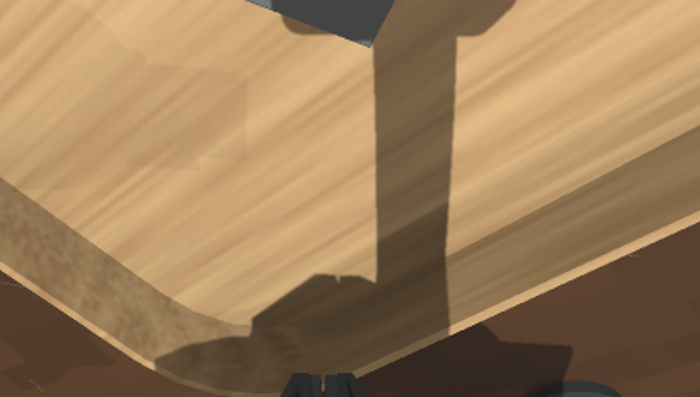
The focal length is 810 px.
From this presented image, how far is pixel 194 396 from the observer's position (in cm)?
24.3

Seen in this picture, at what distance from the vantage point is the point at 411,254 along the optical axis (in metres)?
0.192

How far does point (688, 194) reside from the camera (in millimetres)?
155

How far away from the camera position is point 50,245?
18.6 centimetres

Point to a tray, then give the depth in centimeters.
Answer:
(218,142), 17.2 centimeters

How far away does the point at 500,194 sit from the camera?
17.8 centimetres
